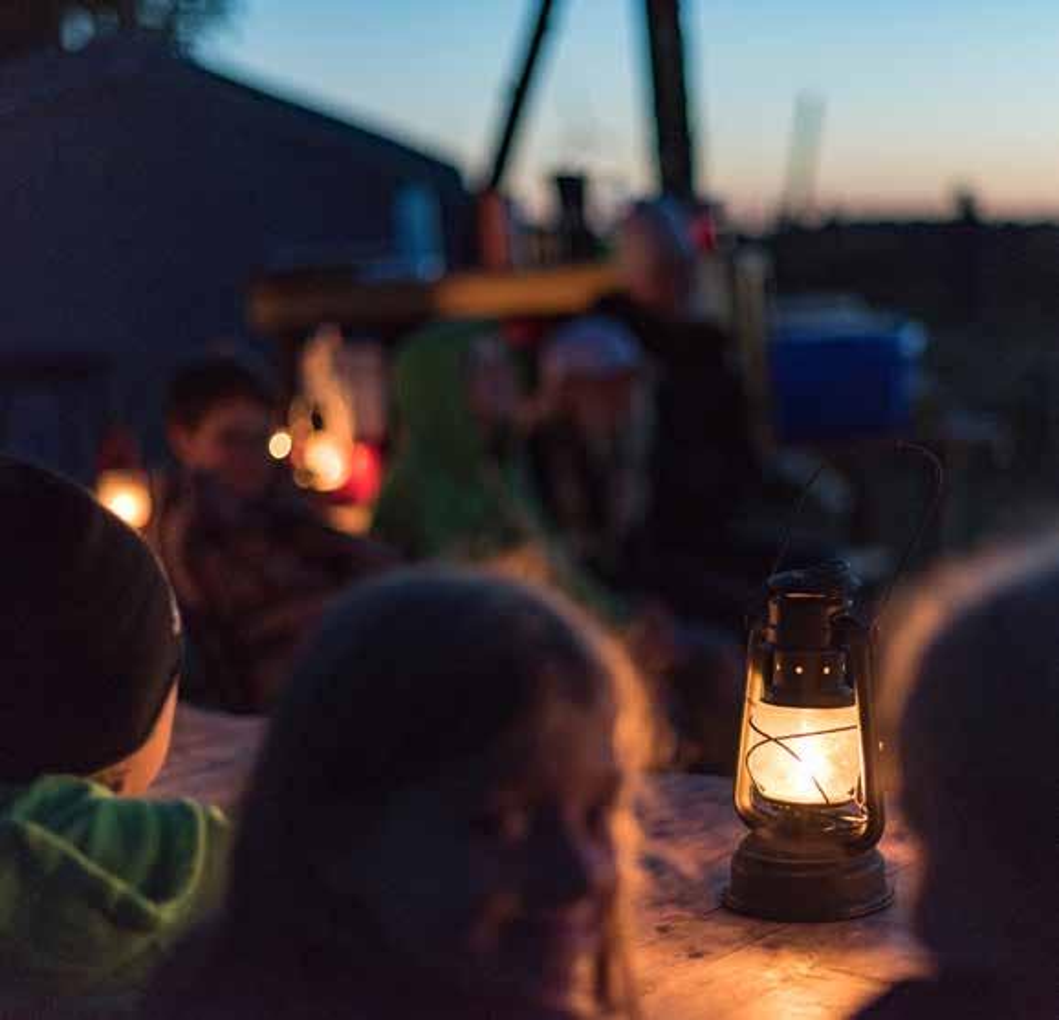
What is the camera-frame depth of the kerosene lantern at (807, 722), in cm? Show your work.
Opposite edges: (807, 566), (807, 922)
Real size across the line of sight ≈ 37.0 cm
Apparent size = 922 - 566 = 356 px
Focal length ≈ 2000 px
Distance = focal length · real size / apparent size = 2000 · 37.0 / 356 = 207.9 cm
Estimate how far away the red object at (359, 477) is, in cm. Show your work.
Opposite edges: (371, 444), (348, 504)
Real size across the line of sight ≈ 21.6 cm
Apparent size = √((371 - 348)² + (504 - 444)²) = 64 px
Distance = focal length · real size / apparent size = 2000 · 21.6 / 64 = 675.0 cm
